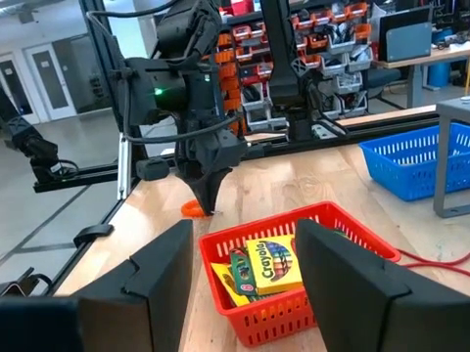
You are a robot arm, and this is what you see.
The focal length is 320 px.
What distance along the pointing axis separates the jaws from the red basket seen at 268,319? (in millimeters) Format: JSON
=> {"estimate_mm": 98}
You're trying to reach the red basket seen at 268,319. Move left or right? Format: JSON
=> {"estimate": "right"}
